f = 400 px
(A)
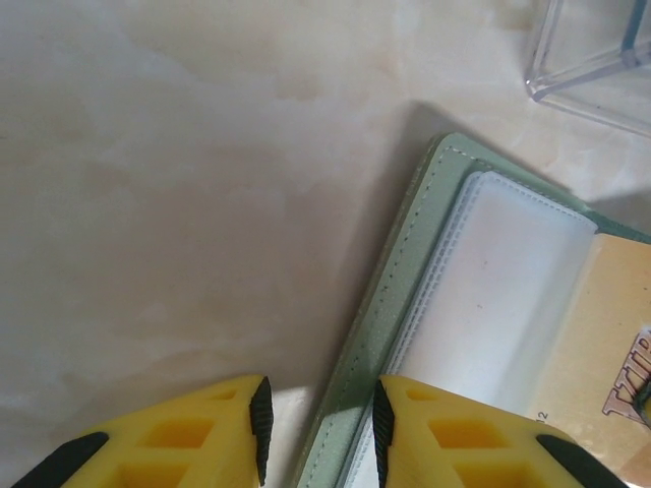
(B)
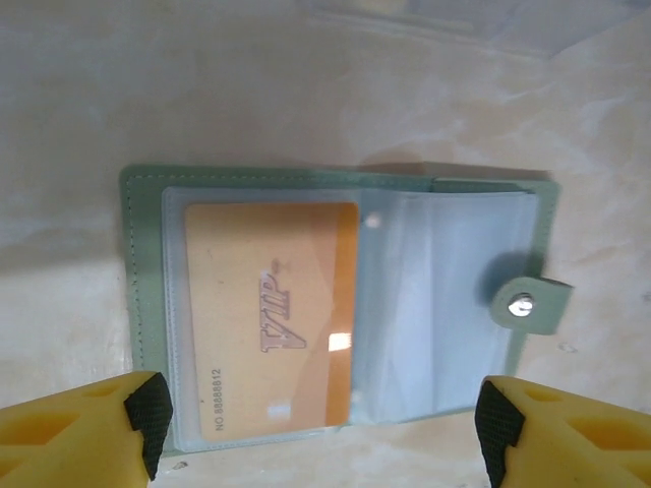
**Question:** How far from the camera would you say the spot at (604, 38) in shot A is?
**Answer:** around 10.3 centimeters

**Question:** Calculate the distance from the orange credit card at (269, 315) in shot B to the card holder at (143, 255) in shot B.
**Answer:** around 4.5 centimeters

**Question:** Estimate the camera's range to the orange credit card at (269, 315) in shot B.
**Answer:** around 13.4 centimeters

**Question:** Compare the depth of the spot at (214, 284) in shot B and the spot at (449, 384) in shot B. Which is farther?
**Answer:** the spot at (449, 384) in shot B

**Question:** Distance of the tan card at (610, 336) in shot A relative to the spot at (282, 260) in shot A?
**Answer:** around 9.8 centimeters

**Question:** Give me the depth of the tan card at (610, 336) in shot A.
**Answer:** around 11.3 centimeters

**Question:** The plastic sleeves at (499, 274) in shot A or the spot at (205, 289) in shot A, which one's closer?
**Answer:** the spot at (205, 289) in shot A

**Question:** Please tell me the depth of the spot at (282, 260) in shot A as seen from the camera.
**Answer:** around 8.7 centimeters

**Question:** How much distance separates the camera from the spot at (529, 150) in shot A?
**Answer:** around 10.4 centimeters

